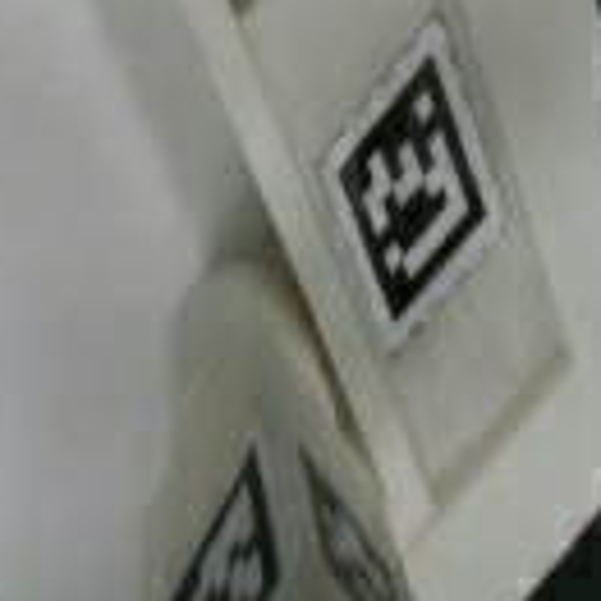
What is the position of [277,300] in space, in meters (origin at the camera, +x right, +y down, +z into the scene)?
(-0.005, 0.000, 0.143)

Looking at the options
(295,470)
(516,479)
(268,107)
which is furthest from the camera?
(516,479)

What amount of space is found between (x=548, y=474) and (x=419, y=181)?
44mm

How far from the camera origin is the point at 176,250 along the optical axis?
15.0cm

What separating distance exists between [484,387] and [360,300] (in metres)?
0.027

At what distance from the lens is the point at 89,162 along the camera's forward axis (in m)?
0.143

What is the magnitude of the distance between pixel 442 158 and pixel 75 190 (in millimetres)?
72

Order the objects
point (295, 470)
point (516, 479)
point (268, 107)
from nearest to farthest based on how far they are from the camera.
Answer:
point (295, 470) < point (268, 107) < point (516, 479)

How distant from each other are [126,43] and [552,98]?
0.260 ft

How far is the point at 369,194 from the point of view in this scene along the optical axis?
129 mm

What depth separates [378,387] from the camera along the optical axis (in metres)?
0.135

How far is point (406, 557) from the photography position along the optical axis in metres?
0.143

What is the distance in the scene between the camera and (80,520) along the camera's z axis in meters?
0.157

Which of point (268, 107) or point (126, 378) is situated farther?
point (126, 378)

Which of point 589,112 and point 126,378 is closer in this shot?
point 589,112

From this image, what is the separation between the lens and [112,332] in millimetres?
150

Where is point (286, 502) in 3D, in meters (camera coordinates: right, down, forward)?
(-0.002, 0.014, 0.091)

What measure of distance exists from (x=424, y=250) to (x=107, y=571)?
8.1 cm

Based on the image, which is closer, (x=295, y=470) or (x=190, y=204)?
(x=295, y=470)

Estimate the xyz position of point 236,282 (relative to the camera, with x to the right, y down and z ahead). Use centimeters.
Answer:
(-1.3, -0.2, 14.5)

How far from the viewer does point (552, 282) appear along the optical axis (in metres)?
0.137

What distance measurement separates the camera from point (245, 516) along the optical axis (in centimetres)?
9.7

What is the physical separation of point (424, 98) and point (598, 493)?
0.059 meters
